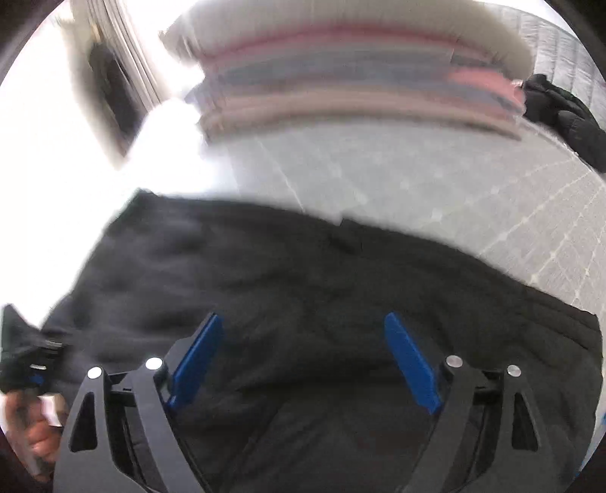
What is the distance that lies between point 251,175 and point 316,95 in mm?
249

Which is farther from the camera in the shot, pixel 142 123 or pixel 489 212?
pixel 142 123

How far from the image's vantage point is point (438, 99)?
1.208 feet

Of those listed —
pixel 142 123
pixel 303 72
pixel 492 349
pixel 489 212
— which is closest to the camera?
pixel 492 349

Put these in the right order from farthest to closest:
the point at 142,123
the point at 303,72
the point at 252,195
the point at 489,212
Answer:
1. the point at 142,123
2. the point at 303,72
3. the point at 252,195
4. the point at 489,212

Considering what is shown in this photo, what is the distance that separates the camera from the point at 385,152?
346mm

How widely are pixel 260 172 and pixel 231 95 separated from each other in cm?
27.5

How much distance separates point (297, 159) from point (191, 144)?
378 mm

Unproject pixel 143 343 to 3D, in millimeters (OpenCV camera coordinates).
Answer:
(-124, 69, 139)

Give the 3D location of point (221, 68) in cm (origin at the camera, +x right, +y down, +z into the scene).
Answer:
(-19.3, -43.2, 39.3)

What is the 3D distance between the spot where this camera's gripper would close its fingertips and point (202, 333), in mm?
60

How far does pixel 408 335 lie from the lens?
0.09 m

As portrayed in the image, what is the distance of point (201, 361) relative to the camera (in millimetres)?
83

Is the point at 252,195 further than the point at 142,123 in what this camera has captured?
No

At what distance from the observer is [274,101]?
17.32 inches

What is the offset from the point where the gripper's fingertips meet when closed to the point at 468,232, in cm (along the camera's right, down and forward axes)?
(19.5, -6.2, 9.9)

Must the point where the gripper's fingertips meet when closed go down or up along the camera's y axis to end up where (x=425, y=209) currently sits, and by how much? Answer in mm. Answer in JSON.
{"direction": "up", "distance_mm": 91}

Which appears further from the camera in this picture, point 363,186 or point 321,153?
point 321,153

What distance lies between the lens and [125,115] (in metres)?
1.35

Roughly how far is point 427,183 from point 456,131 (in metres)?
0.25

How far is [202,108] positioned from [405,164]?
0.49 meters

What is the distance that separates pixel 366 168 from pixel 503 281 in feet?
0.80

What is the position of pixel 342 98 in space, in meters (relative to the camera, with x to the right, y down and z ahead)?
(0.083, -0.332, 0.417)

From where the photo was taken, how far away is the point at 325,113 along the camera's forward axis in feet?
1.45

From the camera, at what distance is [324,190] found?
0.31 m

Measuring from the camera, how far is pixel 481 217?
0.777ft

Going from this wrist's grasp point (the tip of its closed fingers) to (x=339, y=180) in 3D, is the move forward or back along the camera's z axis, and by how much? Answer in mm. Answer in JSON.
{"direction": "forward", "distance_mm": 189}
